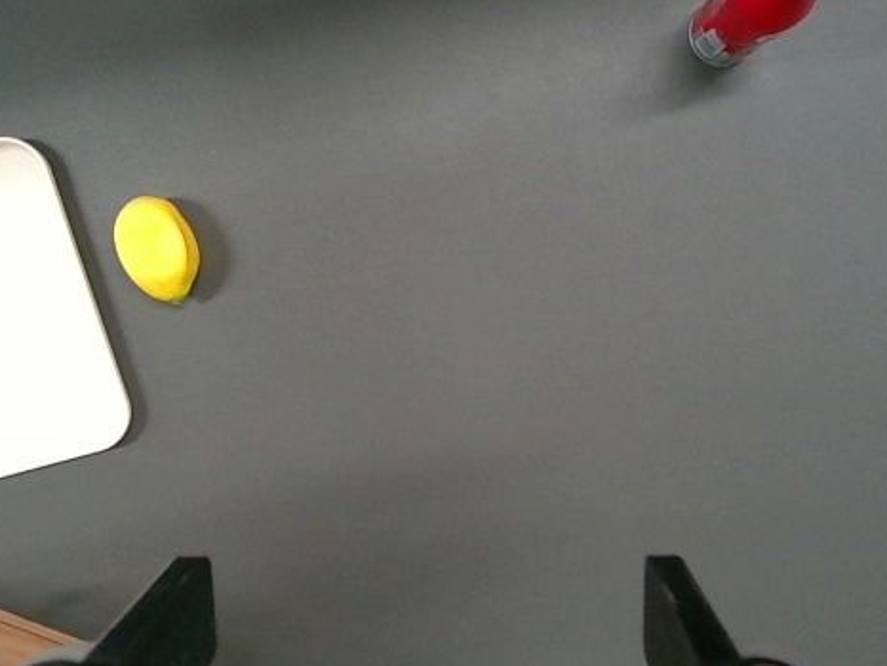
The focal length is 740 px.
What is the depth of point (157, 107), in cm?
59.6
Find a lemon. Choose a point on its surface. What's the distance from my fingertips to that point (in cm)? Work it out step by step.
Where the fingertips would meet: pixel (421, 570), depth ≈ 15.5 cm
Lemon: pixel (151, 233), depth ≈ 57.0 cm
Forward = object depth - fingertip depth = 57.0 - 15.5 = 41.5 cm
Right of the fingertips ≈ -23.7 cm
Down from the fingertips ≈ -12.0 cm
Distance = √(forward² + right² + down²) = √(41.5² + (-23.7)² + (-12.0)²) = 49.3 cm
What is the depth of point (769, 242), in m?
0.612
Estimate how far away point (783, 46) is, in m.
0.592
